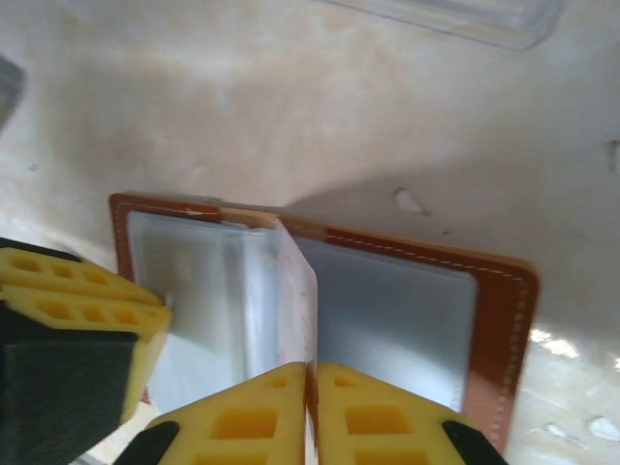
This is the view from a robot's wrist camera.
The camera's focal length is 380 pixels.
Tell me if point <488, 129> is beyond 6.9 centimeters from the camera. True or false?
true
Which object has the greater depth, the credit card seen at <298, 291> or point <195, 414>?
the credit card seen at <298, 291>
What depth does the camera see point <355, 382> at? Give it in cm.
7.9 centimeters
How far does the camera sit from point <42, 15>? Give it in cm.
15.4 centimeters
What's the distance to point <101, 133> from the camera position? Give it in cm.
15.7 centimeters
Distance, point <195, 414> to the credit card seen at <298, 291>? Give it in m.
0.046 meters
